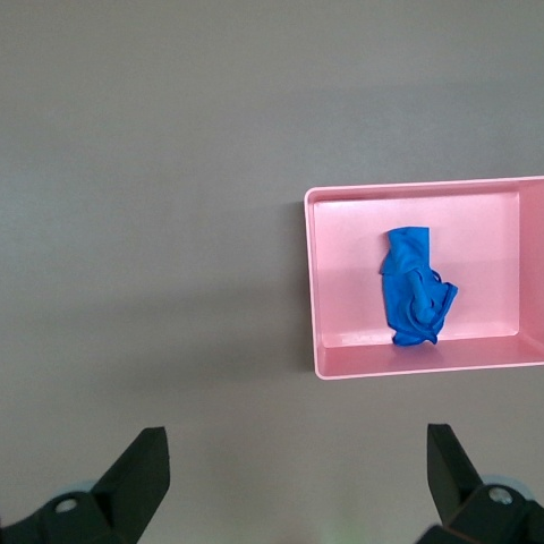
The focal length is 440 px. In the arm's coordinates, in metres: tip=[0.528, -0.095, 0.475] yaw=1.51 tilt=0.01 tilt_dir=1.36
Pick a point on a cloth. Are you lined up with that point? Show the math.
Cloth: pixel (418, 299)
Where the gripper would land: (312, 285)
Gap right in the picture ≈ 0.139 m
Gap up in the picture ≈ -0.023 m
Picture right, in the arm's axes = (cos(yaw), sin(yaw)) = (cos(1.51), sin(1.51)) = (0.061, 0.998)
Picture up, in the arm's axes = (-sin(yaw), cos(yaw)) = (-0.998, 0.061)
Move = gap right * picture right + gap up * picture up = 0.139 * (0.061, 0.998) + (-0.023) * (-0.998, 0.061) = (0.031, 0.137) m
Goal = tip + move = (0.528, -0.095) + (0.031, 0.137) = (0.559, 0.042) m
Length of the move = sqrt(0.031^2 + 0.137^2) = 0.140 m
Lined up (within 0.02 m)? 0.140 >= 0.02, so no
